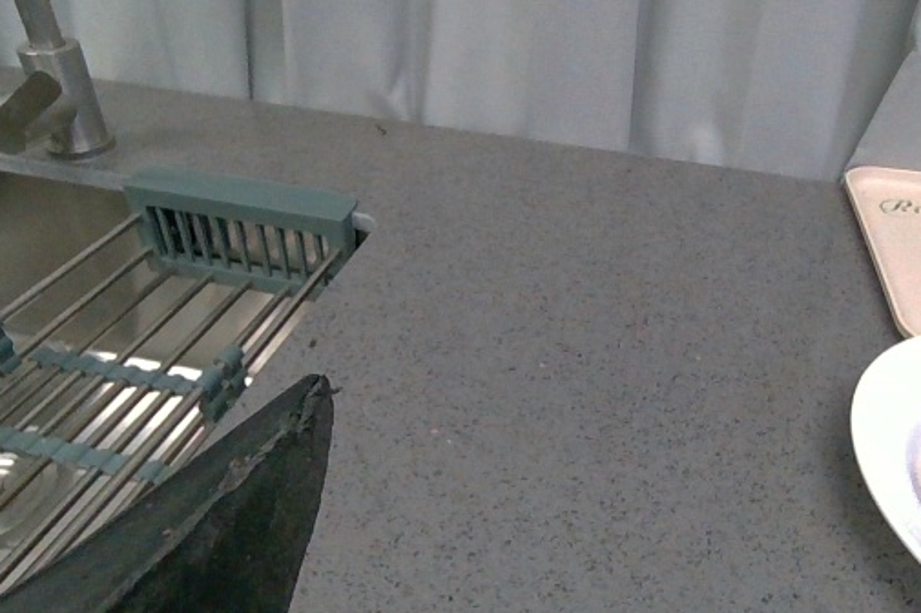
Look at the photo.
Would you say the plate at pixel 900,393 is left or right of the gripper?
right
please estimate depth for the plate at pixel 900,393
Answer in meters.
0.401
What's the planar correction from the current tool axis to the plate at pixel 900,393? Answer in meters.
right by 0.177, then down by 0.193
